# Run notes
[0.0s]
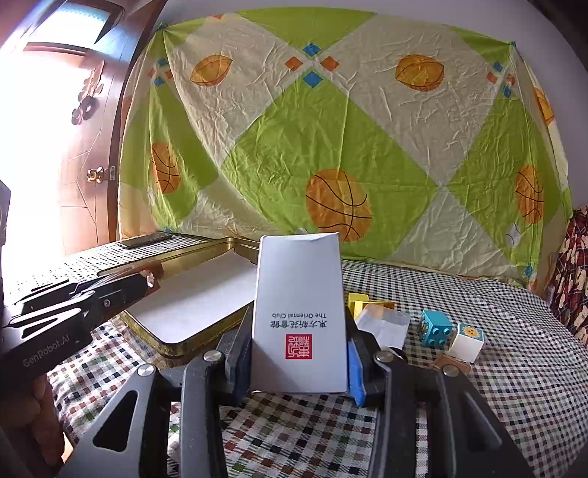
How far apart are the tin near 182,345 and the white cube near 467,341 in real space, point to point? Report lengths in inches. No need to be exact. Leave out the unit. 11
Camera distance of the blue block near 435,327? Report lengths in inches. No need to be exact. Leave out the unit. 8
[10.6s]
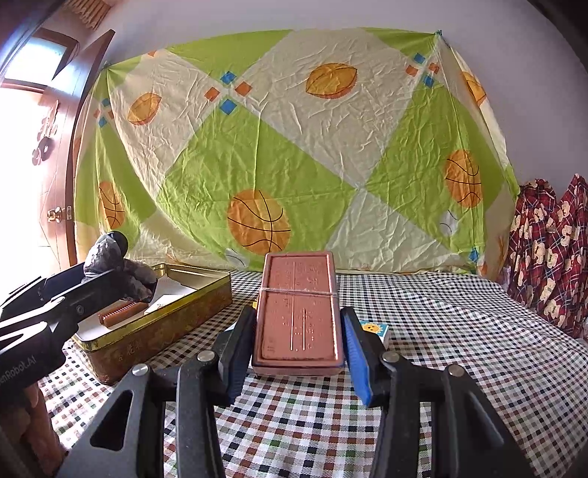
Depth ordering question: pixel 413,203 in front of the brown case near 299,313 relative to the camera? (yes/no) no
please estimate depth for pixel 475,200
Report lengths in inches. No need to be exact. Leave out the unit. 18
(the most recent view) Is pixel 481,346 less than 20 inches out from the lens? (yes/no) yes
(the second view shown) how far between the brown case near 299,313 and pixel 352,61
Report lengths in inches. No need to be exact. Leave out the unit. 26
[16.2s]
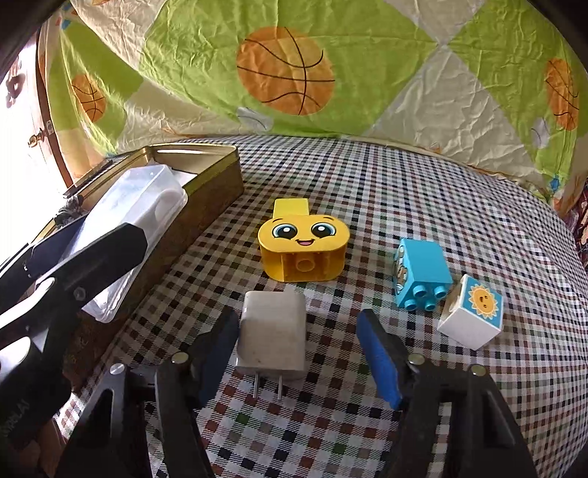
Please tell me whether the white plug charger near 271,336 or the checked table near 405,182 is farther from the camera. checked table
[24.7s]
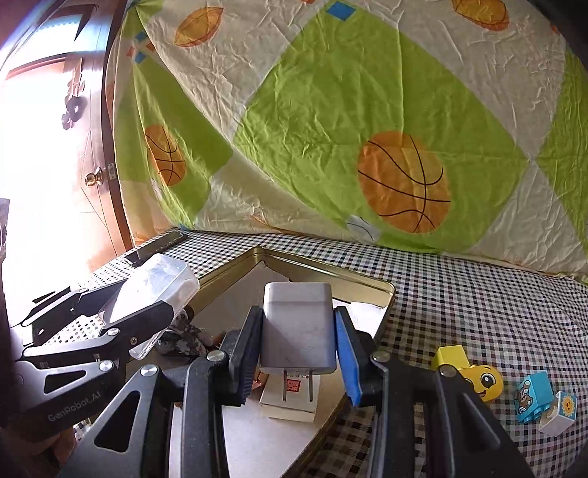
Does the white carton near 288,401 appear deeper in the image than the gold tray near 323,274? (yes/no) no
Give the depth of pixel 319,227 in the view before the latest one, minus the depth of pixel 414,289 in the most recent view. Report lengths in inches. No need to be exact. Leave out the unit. -5
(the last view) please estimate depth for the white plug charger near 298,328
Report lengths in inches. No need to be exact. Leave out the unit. 4
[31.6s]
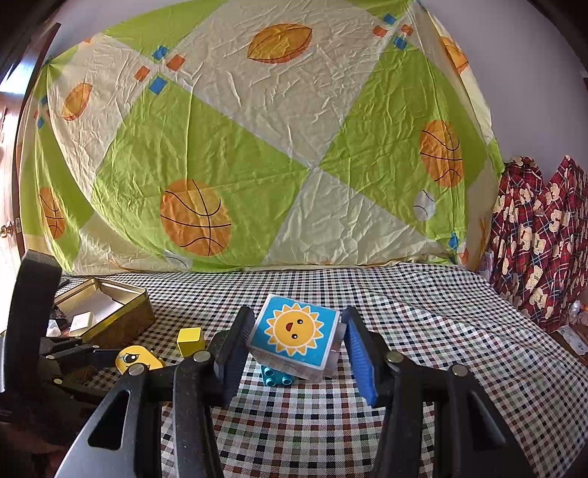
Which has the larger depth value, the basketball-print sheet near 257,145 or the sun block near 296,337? basketball-print sheet
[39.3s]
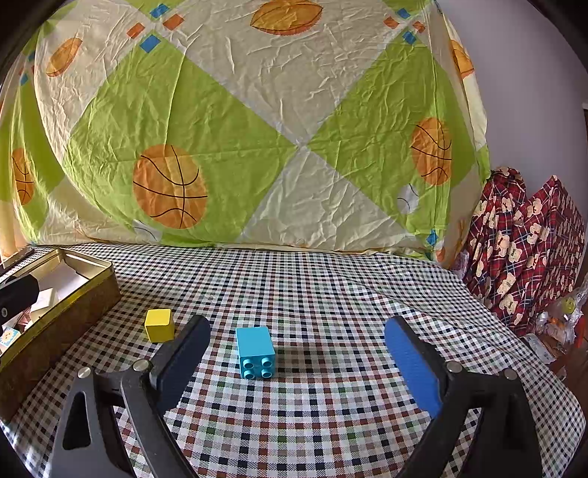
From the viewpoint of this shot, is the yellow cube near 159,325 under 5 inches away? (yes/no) no
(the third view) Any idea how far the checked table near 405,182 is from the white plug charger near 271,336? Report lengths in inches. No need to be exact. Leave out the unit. 10
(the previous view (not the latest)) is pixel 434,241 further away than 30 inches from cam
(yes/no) no
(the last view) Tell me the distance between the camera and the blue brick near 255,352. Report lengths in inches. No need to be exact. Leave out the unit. 7
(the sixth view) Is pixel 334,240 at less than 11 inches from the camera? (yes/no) no
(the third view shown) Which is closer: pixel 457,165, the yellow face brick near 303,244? yellow face brick near 303,244
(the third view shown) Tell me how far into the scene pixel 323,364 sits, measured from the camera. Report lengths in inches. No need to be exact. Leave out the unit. 5
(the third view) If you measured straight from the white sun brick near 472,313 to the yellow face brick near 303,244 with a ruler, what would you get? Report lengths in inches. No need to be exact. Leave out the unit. 5
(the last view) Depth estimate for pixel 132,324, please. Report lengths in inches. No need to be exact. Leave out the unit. 8
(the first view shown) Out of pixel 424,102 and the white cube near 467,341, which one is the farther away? pixel 424,102
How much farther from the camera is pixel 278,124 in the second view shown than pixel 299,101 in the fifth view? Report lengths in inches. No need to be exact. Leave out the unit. 5
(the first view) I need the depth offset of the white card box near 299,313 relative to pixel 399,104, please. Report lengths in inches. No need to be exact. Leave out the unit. -13
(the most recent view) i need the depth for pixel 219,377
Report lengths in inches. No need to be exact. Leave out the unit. 7
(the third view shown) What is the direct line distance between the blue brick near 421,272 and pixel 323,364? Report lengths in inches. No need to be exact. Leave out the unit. 3
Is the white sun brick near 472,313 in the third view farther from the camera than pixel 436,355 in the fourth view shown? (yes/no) no
